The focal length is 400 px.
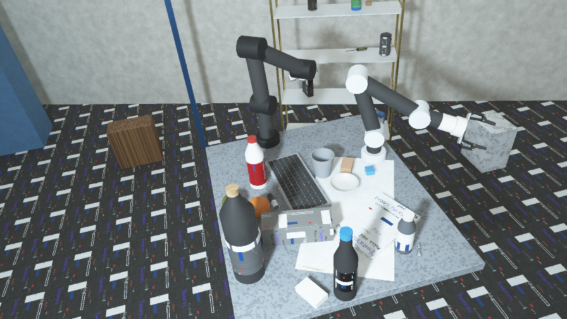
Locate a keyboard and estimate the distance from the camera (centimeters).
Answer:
(297,183), 137.7 centimeters

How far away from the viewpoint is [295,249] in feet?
3.85

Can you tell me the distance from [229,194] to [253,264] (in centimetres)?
23.2

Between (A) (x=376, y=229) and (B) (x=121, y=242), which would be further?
(B) (x=121, y=242)

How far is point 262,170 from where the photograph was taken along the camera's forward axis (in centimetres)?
135.0

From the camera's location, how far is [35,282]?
7.639 feet

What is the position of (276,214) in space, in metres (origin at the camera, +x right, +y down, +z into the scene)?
(-0.020, 0.161, 1.190)

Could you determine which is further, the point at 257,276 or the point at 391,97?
the point at 391,97

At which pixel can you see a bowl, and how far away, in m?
(343, 182), 1.375 m

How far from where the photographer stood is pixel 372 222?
1.21m

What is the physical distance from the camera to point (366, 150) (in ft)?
4.76

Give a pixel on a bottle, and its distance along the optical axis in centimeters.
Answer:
[242, 237], 97.5 centimeters

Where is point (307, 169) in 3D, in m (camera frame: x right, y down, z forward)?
(0.084, 0.037, 1.428)

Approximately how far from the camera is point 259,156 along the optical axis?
1312 millimetres

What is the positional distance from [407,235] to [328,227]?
0.21 meters

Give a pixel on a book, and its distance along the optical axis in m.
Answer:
(374, 225), 1.203 m

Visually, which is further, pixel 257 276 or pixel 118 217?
pixel 118 217

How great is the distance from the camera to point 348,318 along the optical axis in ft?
6.55

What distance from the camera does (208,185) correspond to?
9.462 ft

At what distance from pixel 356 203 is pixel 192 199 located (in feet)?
5.65

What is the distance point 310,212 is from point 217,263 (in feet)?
4.30
